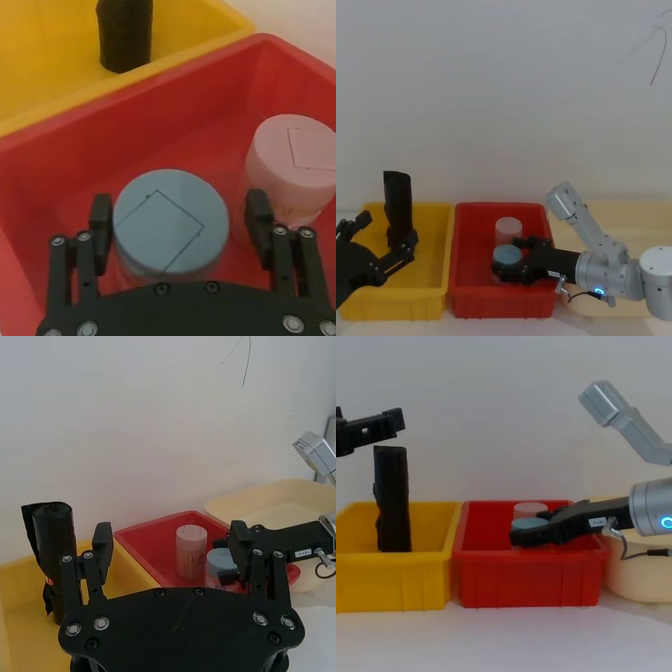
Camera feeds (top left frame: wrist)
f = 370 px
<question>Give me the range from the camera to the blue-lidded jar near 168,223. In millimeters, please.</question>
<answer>The camera is 154 mm from the blue-lidded jar near 168,223.</answer>
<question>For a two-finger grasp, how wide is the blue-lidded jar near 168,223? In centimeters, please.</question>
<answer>Roughly 5.1 cm.</answer>
